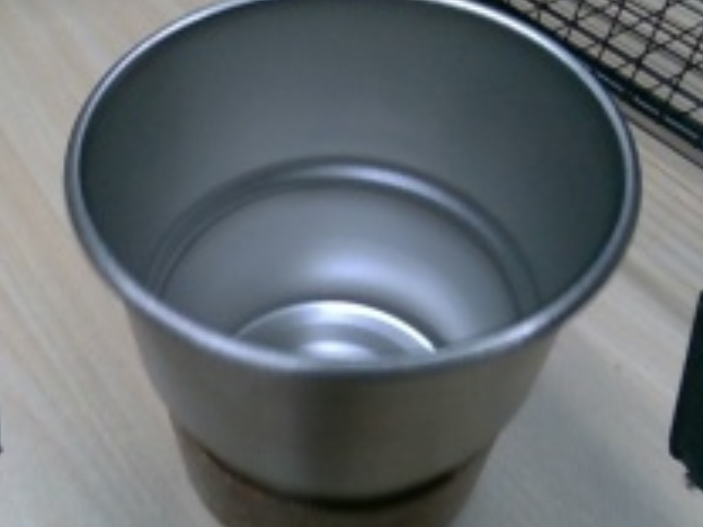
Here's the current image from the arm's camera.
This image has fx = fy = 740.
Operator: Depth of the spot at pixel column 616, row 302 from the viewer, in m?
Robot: 0.196
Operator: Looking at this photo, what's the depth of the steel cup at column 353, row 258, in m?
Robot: 0.170
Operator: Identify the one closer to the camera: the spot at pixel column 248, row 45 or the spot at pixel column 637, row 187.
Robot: spot at pixel column 637, row 187
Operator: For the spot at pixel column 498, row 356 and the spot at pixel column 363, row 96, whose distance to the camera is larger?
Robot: spot at pixel column 363, row 96
